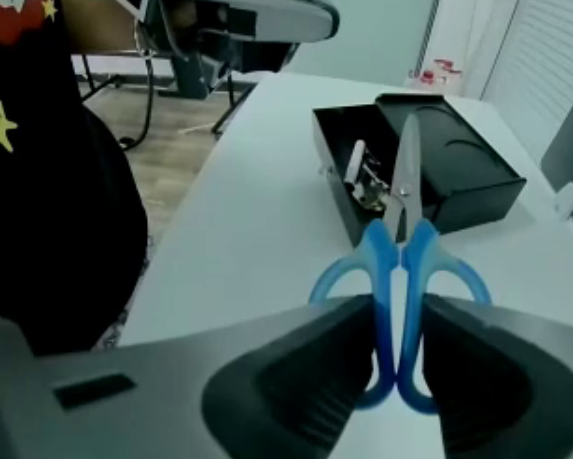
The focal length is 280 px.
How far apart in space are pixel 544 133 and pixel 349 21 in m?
1.437

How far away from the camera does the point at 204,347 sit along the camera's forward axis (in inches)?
3.14

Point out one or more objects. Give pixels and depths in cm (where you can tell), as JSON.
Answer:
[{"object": "box", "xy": [456, 165], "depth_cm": 30.9}, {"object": "scissors", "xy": [400, 249]}]

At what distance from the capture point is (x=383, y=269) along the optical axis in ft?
0.392

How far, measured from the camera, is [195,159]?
162.0 centimetres

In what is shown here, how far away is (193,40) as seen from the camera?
0.211 m

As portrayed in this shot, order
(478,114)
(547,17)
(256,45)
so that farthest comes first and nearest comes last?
(478,114), (547,17), (256,45)

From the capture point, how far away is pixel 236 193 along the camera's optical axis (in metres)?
0.395

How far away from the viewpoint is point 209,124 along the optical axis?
183.9 cm

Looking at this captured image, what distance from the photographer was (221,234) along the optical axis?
35.5cm

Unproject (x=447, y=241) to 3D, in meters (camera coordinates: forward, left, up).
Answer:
(0.321, -0.198, -0.023)

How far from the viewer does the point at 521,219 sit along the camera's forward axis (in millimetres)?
323

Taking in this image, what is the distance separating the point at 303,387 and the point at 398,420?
204mm

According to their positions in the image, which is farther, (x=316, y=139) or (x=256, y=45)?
(x=316, y=139)

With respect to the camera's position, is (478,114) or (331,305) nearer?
(331,305)

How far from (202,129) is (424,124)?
5.530 ft

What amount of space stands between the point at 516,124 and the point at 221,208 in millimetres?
631

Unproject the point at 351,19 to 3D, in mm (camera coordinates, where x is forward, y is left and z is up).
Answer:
(1327, -298, 1209)
